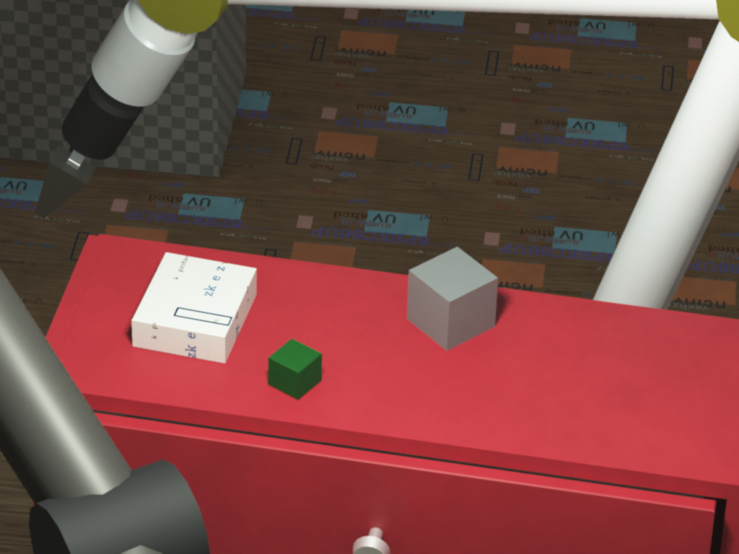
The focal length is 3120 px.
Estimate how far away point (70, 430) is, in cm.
204.6
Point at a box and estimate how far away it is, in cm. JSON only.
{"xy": [194, 307], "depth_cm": 232.9}
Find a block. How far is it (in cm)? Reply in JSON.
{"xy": [294, 368], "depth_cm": 227.4}
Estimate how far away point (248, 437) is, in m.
2.282
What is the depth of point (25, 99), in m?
4.252
